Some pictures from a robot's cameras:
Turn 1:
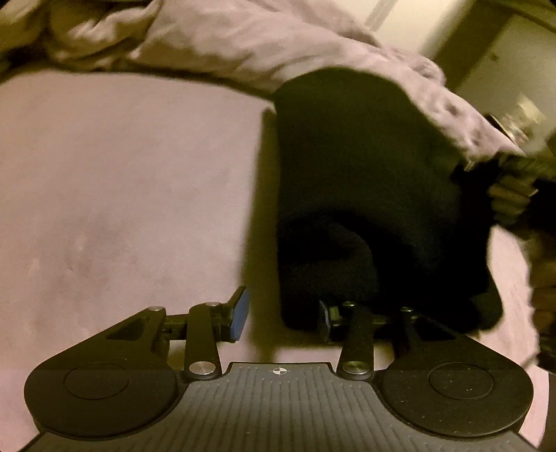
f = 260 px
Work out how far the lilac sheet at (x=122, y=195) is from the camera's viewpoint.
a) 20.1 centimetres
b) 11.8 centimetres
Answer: a
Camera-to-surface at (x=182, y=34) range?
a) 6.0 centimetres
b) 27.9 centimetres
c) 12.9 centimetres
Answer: b
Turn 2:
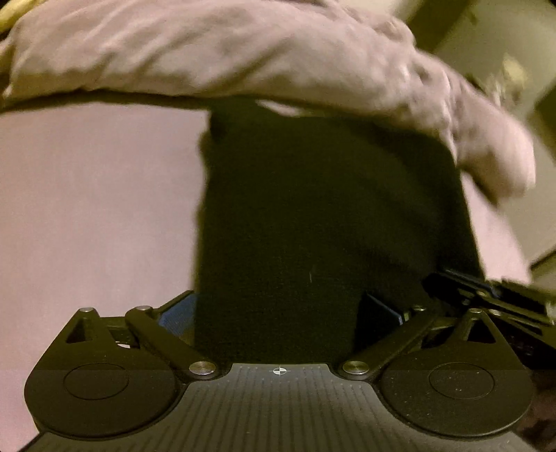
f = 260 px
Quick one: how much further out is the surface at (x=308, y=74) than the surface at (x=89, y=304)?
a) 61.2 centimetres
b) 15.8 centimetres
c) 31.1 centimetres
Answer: b
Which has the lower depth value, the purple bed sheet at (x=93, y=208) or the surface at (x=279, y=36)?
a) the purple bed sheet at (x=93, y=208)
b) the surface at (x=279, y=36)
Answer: a
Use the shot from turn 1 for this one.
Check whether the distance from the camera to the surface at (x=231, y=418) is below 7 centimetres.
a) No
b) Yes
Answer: b
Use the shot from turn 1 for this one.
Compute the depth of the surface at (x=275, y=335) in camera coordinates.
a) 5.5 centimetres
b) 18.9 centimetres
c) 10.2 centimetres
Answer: b
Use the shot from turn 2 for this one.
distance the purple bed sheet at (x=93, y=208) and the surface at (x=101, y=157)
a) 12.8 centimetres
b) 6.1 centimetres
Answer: b
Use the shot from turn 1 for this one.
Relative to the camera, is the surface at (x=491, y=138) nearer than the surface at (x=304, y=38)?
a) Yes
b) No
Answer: b
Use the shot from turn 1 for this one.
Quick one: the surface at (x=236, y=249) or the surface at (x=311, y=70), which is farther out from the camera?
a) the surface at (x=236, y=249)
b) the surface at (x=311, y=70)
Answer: b
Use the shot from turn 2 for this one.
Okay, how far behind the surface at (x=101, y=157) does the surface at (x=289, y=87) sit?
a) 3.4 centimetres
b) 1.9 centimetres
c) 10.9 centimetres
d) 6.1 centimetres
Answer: c
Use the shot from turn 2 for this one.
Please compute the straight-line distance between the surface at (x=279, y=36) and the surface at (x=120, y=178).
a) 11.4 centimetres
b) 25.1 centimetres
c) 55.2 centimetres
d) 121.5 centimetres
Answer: b
